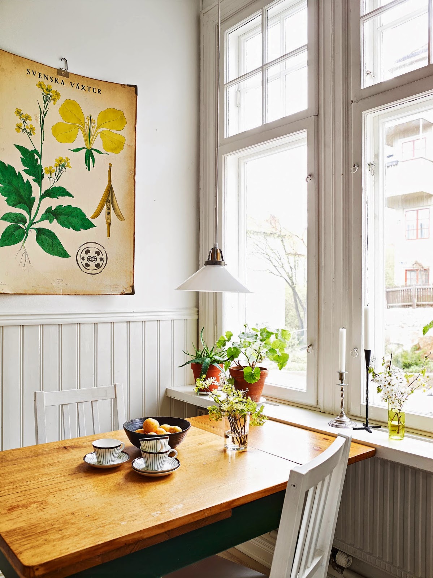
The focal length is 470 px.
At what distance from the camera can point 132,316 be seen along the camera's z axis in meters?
2.53

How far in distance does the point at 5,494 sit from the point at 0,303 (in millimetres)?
1022

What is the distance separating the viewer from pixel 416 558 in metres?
1.69

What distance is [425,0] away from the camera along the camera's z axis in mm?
1812

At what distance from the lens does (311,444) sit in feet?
5.66

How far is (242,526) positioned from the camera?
4.46 ft

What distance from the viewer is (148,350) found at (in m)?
2.60

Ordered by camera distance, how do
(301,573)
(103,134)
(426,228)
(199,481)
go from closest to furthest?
(301,573) < (199,481) < (426,228) < (103,134)

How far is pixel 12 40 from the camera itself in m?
2.15

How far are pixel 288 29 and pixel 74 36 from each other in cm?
108

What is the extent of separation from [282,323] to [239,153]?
3.26 ft

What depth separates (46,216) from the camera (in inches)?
88.0

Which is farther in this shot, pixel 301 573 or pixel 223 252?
pixel 223 252

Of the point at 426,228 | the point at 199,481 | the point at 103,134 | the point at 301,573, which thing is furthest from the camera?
the point at 103,134

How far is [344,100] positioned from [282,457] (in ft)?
4.97

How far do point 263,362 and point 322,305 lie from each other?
22.5 inches

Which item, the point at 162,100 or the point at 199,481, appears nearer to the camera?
the point at 199,481

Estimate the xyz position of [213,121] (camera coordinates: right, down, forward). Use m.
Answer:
(-0.02, -1.00, 2.78)

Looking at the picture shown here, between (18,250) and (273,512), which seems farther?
(18,250)

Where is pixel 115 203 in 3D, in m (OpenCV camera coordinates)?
(-0.53, -0.45, 2.47)

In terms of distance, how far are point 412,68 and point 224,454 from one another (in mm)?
1643

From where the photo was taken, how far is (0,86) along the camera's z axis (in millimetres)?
2104

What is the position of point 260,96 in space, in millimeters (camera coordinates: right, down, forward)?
(242, -1049, 2543)
